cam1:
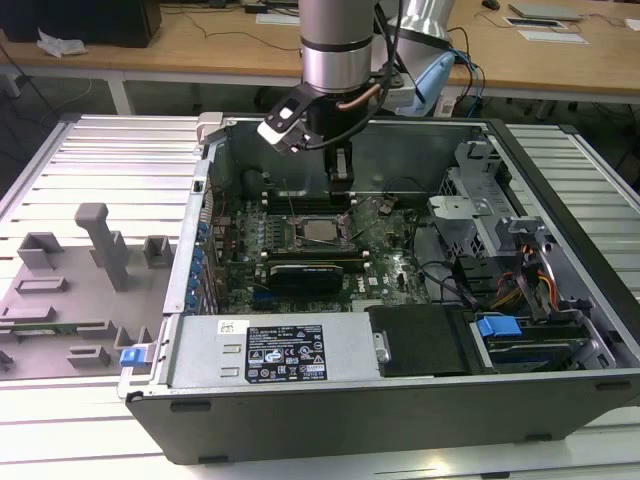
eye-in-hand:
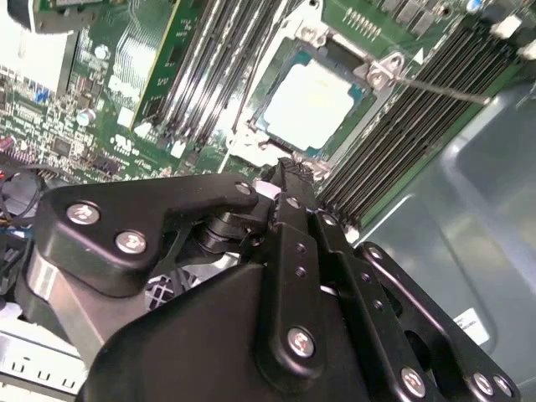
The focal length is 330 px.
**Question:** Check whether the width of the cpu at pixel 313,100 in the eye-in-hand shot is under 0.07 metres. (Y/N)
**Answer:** Y

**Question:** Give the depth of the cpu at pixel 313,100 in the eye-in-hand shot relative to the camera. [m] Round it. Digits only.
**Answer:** 0.19

